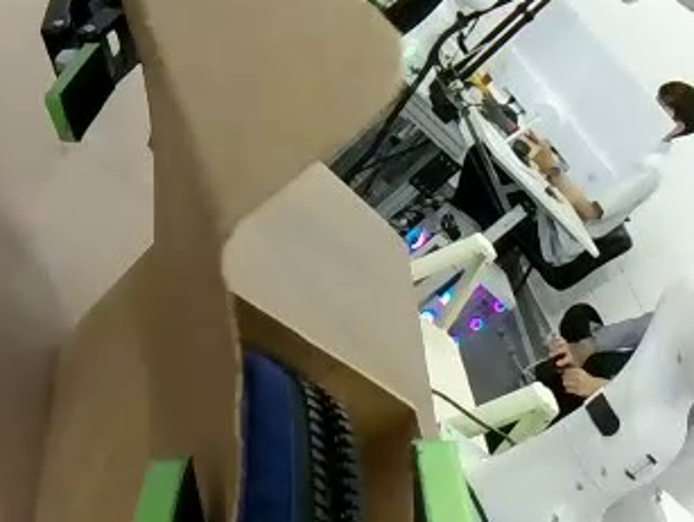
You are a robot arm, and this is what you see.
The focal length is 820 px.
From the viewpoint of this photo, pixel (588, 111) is 8 ft away.
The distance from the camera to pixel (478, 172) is 10 ft.
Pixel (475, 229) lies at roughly 9 ft from the camera.
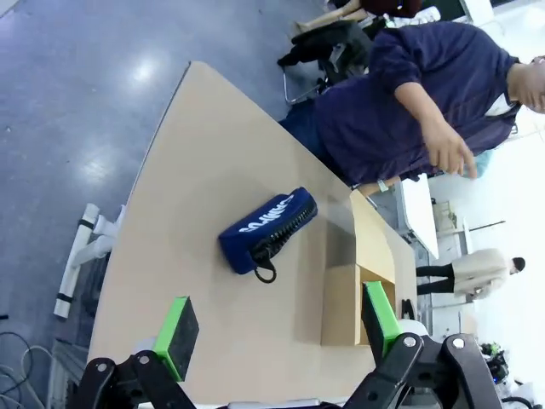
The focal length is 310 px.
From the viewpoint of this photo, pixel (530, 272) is 9 ft away.
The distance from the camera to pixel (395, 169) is 3 ft.
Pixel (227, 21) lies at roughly 7 ft from the camera.
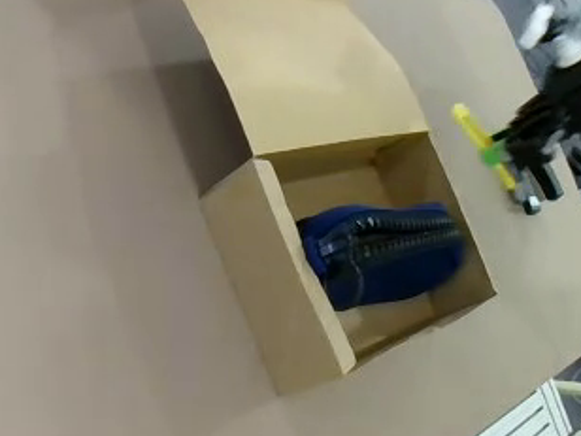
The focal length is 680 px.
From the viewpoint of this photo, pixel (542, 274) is 3 ft away.
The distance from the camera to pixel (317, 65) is 2 ft.
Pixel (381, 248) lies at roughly 2 ft from the camera.
